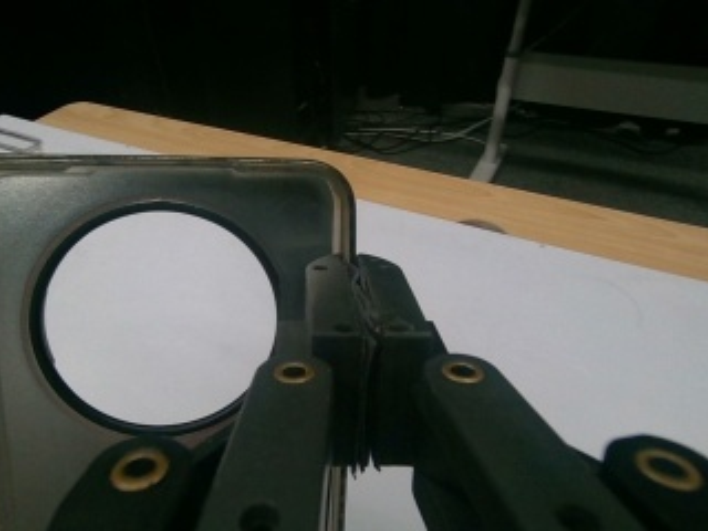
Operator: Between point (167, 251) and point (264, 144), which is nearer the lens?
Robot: point (167, 251)
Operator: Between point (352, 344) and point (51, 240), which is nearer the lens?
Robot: point (352, 344)
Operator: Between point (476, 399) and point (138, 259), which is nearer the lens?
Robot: point (476, 399)
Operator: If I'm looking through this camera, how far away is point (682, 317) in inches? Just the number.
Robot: 12
